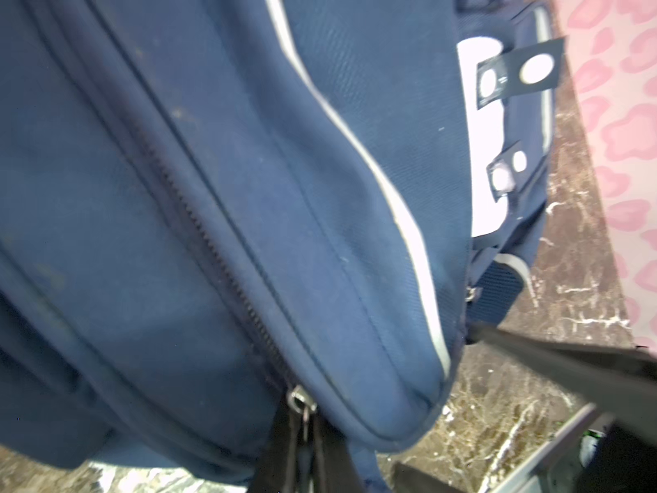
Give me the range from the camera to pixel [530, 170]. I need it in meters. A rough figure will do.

roughly 0.17 m

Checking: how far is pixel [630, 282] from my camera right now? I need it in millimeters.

roughly 564 mm

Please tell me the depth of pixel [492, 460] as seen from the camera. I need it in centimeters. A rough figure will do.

roughly 28 cm

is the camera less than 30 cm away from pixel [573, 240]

no

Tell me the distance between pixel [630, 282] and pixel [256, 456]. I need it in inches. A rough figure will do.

roughly 30 in

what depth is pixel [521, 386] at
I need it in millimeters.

roughly 327 mm

